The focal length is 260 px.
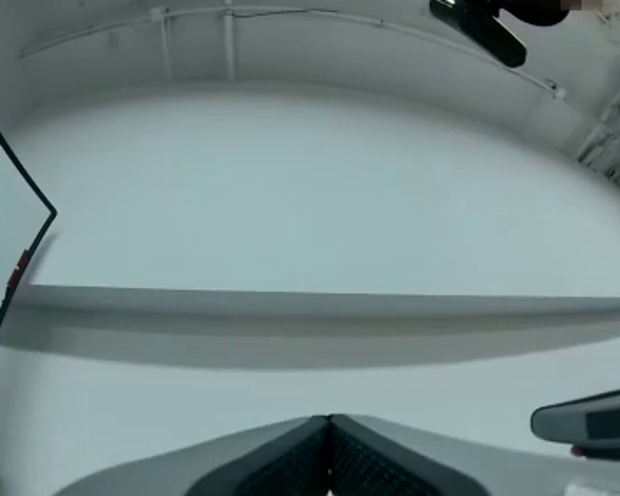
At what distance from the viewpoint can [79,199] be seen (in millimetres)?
738

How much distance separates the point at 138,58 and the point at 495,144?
7.444ft

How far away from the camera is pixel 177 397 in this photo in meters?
0.554

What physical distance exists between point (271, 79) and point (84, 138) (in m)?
1.104

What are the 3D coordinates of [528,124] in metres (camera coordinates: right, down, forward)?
(1.716, -1.032, 1.661)

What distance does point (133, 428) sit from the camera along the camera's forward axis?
487 mm

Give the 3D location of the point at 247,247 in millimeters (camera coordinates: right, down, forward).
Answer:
(-163, -4, 674)

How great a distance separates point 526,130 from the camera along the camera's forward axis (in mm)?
1692

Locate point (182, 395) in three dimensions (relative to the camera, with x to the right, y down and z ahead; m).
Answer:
(-0.323, 0.363, 0.559)

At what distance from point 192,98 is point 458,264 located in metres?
1.467

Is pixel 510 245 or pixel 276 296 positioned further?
pixel 510 245

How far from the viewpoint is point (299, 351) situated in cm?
66.5

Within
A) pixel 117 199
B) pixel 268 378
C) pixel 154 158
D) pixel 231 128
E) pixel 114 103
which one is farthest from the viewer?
pixel 114 103

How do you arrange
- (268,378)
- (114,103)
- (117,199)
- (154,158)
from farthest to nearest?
1. (114,103)
2. (154,158)
3. (117,199)
4. (268,378)

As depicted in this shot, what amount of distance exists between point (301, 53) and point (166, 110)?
0.846 m

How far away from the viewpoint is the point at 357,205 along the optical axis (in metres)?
0.823

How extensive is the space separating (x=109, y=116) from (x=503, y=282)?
188.4 centimetres

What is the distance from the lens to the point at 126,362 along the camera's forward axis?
58.7 cm

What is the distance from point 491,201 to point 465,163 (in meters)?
0.274

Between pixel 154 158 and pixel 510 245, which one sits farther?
pixel 154 158

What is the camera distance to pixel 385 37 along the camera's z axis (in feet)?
4.382

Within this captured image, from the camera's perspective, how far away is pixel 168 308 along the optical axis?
0.645m

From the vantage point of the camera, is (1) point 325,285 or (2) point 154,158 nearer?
(1) point 325,285
